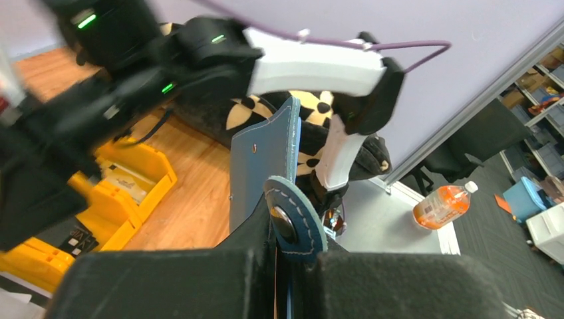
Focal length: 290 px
need distance the spot at pixel column 406, row 50 to the spot at pixel column 159, row 222
A: 1.236 metres
B: 0.717 metres
B

What's the distance from my viewpoint to the spot at pixel column 503, row 175?
A: 22.963 metres
B: 7.295 metres
C: 4.112 metres
D: 12.942 metres
C

The spot at pixel column 504, row 117 is how far from the camera?
A: 2.329 metres
B: 1.129 metres
A

Could you check if the spot at pixel column 523, row 270 is closer to the camera than 5 metres?
A: No
B: Yes
B

